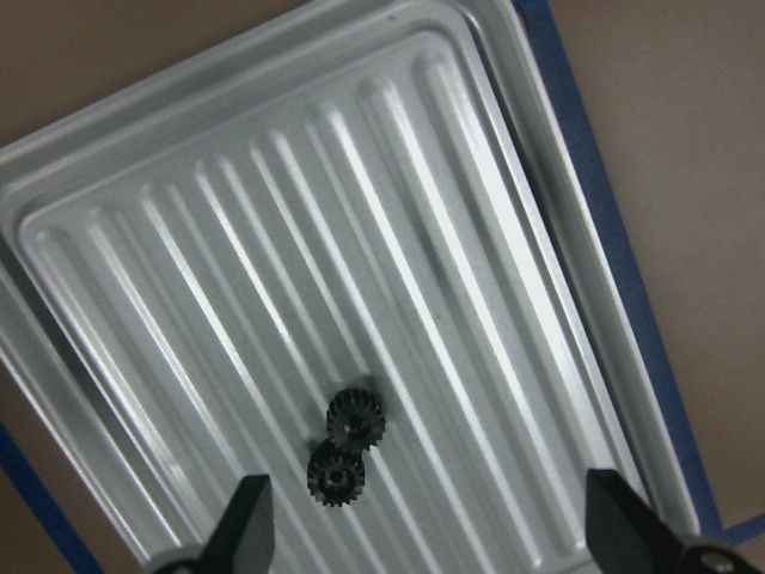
the small black toothed gear at pixel (354, 413) span across ... 21 millimetres
